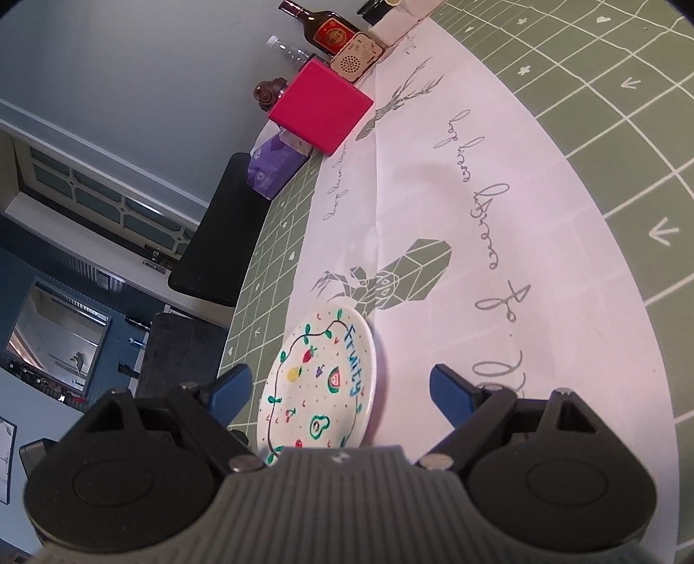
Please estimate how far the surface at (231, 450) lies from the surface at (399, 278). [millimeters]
175 mm
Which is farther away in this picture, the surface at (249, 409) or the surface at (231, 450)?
The surface at (249, 409)
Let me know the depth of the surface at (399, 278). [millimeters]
219 mm
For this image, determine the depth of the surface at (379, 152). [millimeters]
331 mm
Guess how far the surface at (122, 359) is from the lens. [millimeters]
1856 mm
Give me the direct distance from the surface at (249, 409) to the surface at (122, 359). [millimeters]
2112 mm
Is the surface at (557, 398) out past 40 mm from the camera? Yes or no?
Yes
